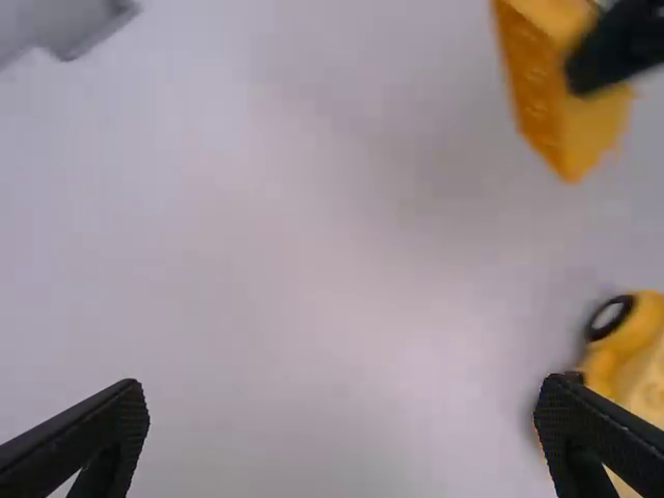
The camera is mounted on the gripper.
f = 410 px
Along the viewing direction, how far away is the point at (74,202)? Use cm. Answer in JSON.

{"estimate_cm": 23.4}

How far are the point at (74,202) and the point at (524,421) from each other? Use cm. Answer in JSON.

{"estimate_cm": 27.2}

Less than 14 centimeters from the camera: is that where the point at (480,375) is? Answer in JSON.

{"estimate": false}

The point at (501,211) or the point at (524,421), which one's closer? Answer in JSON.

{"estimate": "point at (524,421)"}

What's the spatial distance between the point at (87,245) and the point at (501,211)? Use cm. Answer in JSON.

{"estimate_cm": 23.7}

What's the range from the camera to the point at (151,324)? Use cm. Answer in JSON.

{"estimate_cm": 21.1}

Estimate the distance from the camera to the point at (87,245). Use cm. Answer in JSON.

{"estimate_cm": 22.5}

